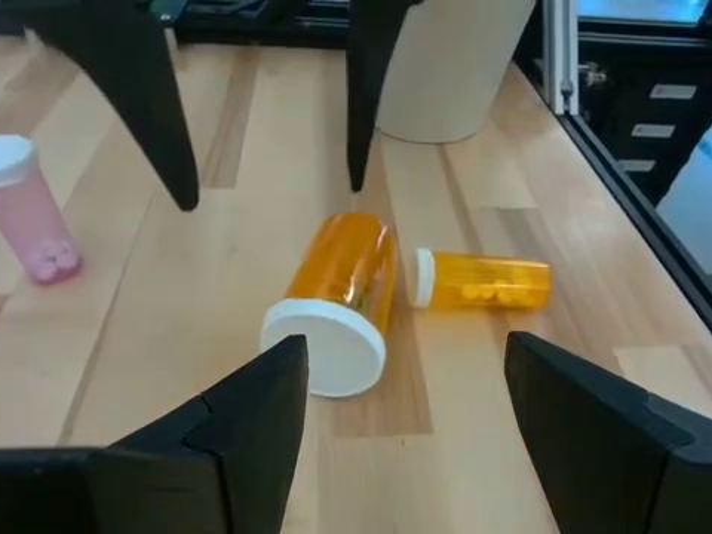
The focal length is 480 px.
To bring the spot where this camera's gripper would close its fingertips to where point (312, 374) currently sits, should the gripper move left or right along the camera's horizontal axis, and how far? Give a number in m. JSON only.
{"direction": "left", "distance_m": 0.028}

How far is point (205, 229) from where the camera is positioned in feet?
0.822

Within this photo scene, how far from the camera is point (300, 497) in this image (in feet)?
0.520

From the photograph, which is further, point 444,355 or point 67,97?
point 67,97

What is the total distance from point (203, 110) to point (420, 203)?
0.569 ft

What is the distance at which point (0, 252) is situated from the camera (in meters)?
0.229

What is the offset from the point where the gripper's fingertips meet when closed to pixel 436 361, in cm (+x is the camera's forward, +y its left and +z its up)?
(9.2, -2.2, -1.9)

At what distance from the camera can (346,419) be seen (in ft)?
0.589

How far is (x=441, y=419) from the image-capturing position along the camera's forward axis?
0.597ft

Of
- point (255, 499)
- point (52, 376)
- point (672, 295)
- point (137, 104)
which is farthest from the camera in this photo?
point (672, 295)

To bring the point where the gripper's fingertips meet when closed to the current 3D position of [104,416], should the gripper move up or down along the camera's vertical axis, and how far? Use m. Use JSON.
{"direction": "down", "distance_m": 0.034}

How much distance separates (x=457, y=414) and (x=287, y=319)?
76 mm

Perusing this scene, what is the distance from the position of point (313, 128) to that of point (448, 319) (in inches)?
7.12

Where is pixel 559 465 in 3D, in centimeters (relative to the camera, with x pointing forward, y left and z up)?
(8.2, -3.5, -3.4)

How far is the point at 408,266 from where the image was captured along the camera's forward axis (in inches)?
9.49

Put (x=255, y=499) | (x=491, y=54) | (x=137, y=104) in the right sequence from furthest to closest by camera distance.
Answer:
1. (x=491, y=54)
2. (x=137, y=104)
3. (x=255, y=499)

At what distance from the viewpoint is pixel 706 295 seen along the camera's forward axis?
0.238m

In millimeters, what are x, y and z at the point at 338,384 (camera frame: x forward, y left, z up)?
(179, 6, -44)

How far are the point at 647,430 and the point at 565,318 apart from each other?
17.2 centimetres

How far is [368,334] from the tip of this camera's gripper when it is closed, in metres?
0.054

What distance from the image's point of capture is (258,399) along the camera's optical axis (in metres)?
0.073

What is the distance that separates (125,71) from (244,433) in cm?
13.7

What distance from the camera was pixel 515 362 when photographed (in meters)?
0.101

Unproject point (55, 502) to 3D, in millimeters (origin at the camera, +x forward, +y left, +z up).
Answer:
(37, 23, -18)

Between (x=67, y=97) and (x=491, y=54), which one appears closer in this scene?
(x=491, y=54)

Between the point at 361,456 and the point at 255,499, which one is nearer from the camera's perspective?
the point at 255,499

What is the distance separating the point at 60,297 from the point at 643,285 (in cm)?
27.9
